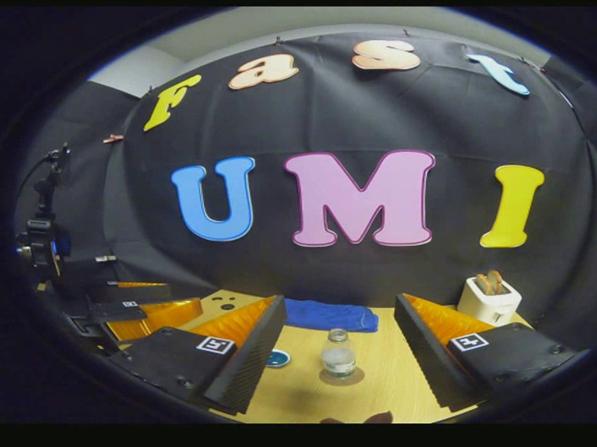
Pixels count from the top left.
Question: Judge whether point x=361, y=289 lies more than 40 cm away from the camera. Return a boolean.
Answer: true

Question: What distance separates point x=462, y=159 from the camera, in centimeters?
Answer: The picture puts point x=462, y=159 at a depth of 47.6 cm.

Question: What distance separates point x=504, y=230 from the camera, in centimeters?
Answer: The range from the camera to point x=504, y=230 is 47.7 cm.

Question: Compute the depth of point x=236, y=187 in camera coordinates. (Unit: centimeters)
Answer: Point x=236, y=187 appears at a camera distance of 67.4 cm.

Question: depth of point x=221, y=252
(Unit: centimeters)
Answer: The depth of point x=221, y=252 is 74.9 cm.

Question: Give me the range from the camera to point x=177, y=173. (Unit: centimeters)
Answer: The range from the camera to point x=177, y=173 is 65.9 cm.

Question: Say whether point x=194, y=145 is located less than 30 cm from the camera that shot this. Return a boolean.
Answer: false

